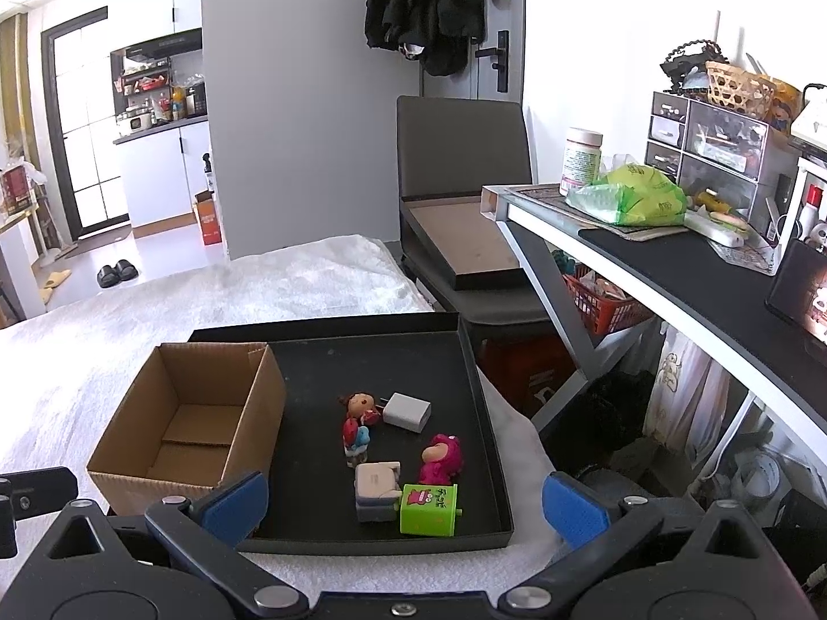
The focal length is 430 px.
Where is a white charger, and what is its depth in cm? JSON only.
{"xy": [406, 412], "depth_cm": 47.6}
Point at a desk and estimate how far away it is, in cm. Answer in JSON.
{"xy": [707, 280], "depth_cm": 30.3}
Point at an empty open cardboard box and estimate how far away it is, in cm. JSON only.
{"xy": [191, 417], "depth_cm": 48.3}
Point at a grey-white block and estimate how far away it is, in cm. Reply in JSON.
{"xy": [375, 491], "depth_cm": 37.1}
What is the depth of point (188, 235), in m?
2.355
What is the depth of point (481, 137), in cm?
98.4
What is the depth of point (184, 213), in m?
2.495
